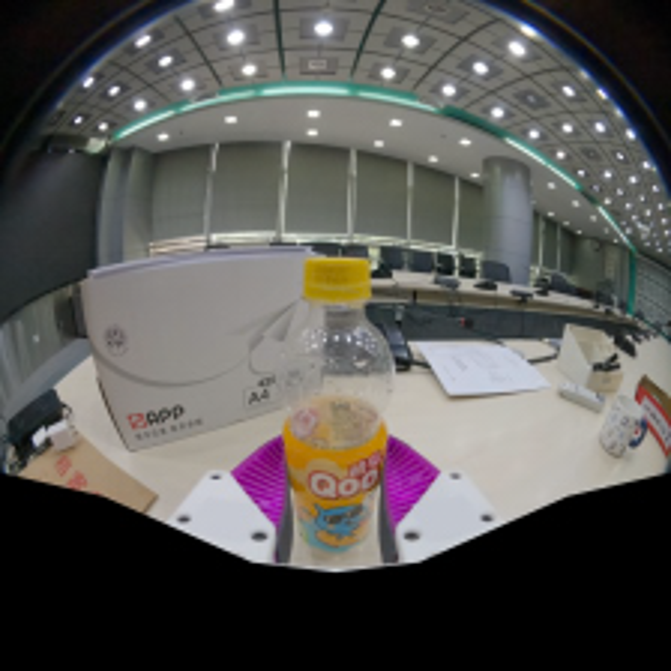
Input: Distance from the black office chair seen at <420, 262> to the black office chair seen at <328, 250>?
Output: ~2113 mm
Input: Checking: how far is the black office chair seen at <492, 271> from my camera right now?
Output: ~3088 mm
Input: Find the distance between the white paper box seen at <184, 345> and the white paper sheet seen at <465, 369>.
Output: ~492 mm
